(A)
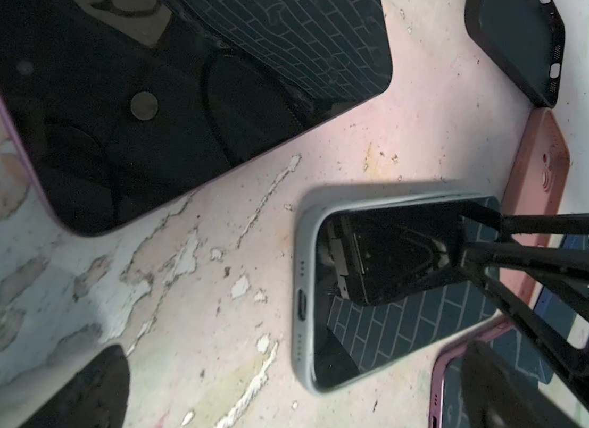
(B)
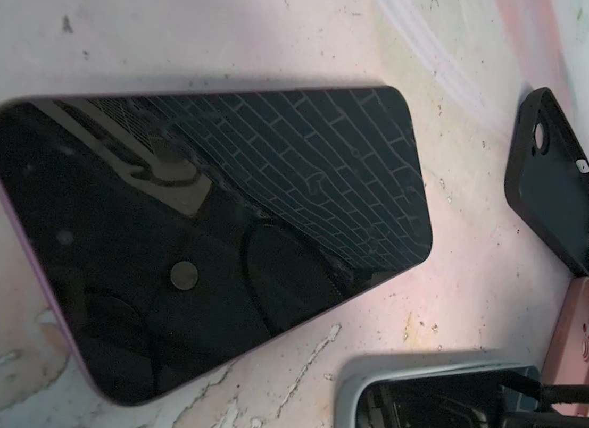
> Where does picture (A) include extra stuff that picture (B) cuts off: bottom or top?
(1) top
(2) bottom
(2)
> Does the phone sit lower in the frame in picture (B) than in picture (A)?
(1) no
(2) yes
(2)
